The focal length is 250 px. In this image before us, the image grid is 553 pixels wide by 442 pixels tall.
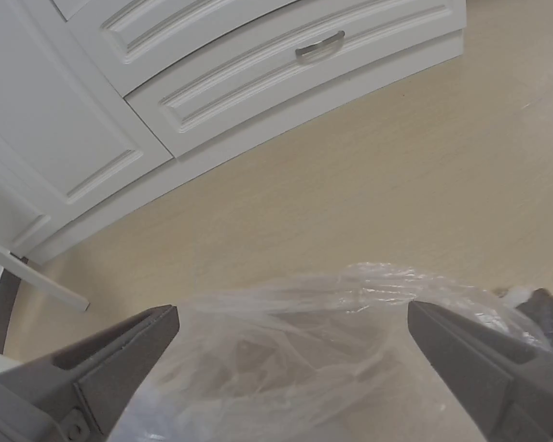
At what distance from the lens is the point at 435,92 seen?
448mm

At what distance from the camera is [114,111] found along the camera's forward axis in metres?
0.430

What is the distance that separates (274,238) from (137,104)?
0.380 m

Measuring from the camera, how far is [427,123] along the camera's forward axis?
0.414 metres

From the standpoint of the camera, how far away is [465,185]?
0.324 m

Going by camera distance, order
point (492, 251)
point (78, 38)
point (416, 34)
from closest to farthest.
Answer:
point (492, 251), point (78, 38), point (416, 34)

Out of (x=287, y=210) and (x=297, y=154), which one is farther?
(x=297, y=154)

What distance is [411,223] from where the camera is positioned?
337 millimetres

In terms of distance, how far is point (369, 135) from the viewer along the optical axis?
1.516 ft

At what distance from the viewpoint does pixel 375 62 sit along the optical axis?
1.540 feet

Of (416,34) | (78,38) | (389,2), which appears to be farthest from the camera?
(416,34)

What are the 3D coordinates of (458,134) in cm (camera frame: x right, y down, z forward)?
(33.4, -14.8, 37.1)

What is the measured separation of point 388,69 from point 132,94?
1.867ft

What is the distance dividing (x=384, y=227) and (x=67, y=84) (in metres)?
0.632

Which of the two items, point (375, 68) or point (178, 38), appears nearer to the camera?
point (178, 38)

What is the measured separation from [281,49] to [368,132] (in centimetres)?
24.2

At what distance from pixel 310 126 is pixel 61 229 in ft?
2.664

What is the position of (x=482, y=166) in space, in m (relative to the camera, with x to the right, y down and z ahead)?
(0.335, -0.079, 0.323)

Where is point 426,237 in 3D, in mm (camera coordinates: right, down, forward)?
(210, 27, 318)

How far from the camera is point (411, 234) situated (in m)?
0.330

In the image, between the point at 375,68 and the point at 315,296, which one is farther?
the point at 375,68

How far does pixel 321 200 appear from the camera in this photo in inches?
16.93

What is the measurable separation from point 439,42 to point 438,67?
0.066 metres
